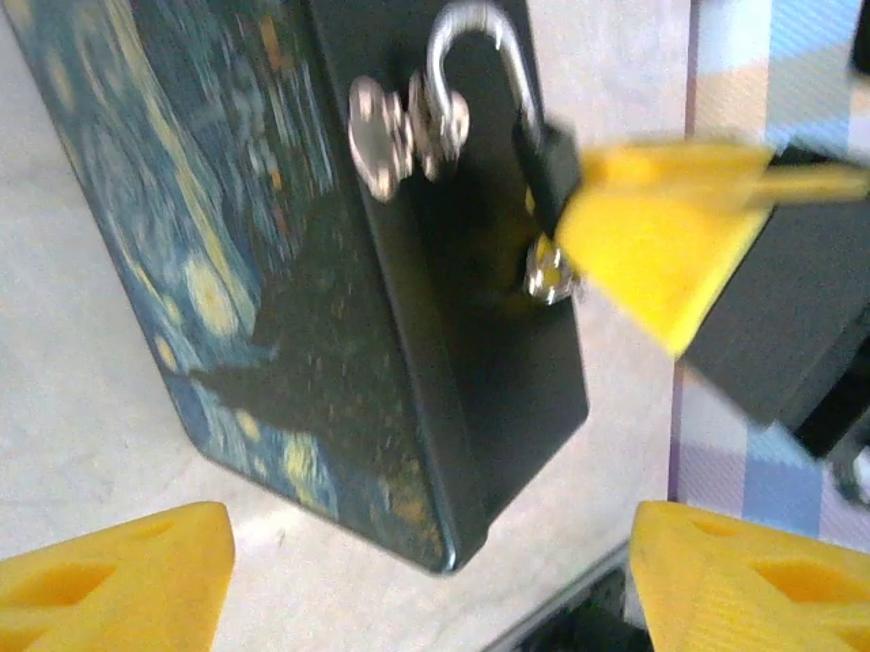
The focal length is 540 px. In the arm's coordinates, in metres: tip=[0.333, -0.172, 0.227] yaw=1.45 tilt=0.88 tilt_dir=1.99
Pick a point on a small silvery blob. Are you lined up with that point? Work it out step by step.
Small silvery blob: pixel (549, 276)
Where the gripper would land if lowered straight down: (93, 393)
Gap right in the picture ≈ 0.070 m
Gap up in the picture ≈ 0.047 m
Picture right, in the arm's axes = (cos(yaw), sin(yaw)) = (cos(1.45), sin(1.45)) = (0.121, 0.993)
Picture up, in the arm's axes = (-sin(yaw), cos(yaw)) = (-0.993, 0.121)
Move = gap right · picture right + gap up · picture up = 0.070 · (0.121, 0.993) + 0.047 · (-0.993, 0.121) = (-0.038, 0.075) m
Goal = tip + move = (0.333, -0.172) + (-0.038, 0.075) = (0.295, -0.097) m
Length of the move = √((-0.038)² + 0.075²) = 0.084 m
Lined up (within 0.02 m)? 0.084 ≥ 0.02, so no
